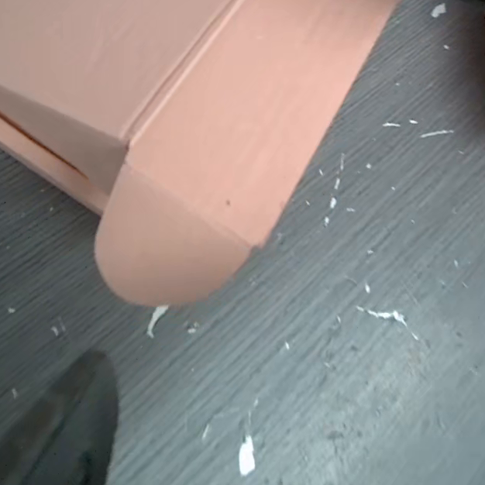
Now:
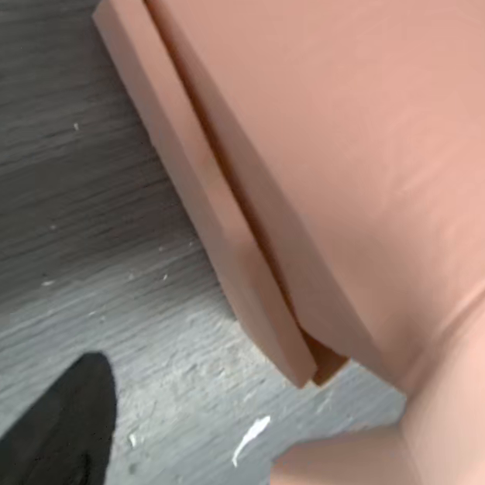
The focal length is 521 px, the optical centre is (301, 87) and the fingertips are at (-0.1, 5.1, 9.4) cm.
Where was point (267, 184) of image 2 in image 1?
[12, 98]
